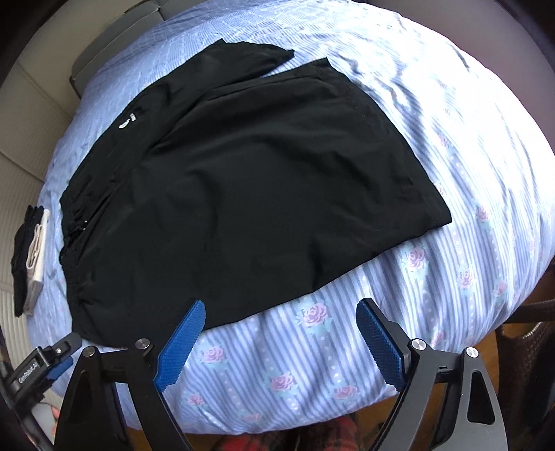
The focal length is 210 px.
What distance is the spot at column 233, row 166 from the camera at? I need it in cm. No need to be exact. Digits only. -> 18
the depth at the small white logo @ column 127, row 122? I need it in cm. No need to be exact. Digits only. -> 26
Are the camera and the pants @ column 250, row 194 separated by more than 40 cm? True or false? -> False.
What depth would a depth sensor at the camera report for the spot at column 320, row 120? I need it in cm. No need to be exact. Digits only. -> 18
